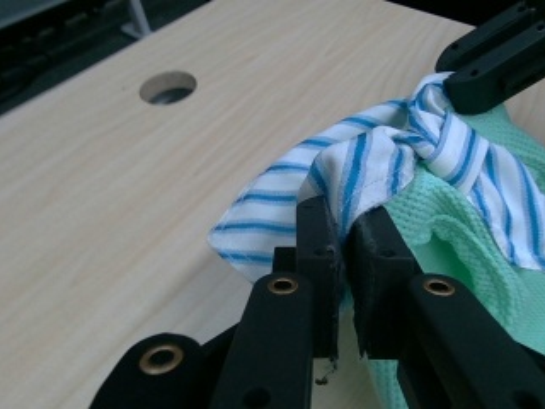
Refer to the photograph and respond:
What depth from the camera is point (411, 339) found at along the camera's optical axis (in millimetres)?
68

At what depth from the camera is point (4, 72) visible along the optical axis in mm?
1619

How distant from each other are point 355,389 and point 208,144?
195 mm

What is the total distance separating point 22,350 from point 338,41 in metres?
0.344

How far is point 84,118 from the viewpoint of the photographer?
316 millimetres

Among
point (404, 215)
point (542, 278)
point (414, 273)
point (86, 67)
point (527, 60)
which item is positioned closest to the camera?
point (414, 273)

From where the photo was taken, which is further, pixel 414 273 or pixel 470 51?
pixel 470 51

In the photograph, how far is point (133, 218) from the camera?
247mm

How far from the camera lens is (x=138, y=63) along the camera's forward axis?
1.183ft

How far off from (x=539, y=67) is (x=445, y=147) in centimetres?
7.0

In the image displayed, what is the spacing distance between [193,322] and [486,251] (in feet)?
0.494

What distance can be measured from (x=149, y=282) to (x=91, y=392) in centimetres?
5.9

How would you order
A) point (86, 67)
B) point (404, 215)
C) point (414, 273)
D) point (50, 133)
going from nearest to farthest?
1. point (414, 273)
2. point (404, 215)
3. point (50, 133)
4. point (86, 67)

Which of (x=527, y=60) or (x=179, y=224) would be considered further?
(x=179, y=224)

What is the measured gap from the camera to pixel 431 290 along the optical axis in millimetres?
65

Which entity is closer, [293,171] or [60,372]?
[293,171]

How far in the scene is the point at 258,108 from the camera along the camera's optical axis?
306 mm

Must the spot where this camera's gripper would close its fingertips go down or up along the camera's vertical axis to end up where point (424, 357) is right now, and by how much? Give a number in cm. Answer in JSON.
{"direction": "down", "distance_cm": 2.0}

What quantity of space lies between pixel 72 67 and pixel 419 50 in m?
1.662

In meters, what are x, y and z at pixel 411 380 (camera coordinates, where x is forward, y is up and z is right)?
(0.065, -0.032, 0.025)

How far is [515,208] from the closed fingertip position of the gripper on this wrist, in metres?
0.059

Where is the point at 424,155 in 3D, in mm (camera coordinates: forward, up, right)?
(106, 14, 45)

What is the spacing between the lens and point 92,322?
206 millimetres

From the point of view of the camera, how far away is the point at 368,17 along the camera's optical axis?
1.257ft

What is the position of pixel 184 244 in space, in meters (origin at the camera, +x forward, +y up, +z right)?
(0.231, -0.024, -0.053)

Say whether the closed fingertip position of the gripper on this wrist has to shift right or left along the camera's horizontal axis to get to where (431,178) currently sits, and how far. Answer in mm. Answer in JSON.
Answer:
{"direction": "right", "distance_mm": 27}

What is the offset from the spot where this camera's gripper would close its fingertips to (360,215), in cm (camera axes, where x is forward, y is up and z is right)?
(-2.0, 0.5, 0.3)
